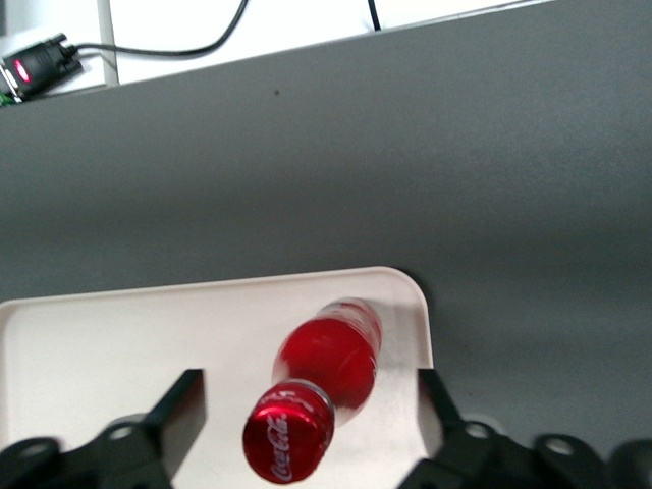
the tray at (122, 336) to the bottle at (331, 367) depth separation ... 6.3 inches
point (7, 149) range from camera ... 13.9 inches
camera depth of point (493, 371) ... 11.5 inches
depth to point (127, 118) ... 13.3 inches
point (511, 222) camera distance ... 11.6 inches
